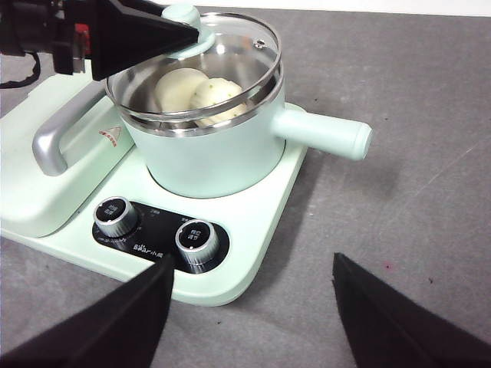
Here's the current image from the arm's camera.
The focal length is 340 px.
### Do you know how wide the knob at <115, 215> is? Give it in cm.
3.3

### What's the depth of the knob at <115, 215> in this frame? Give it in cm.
30.7

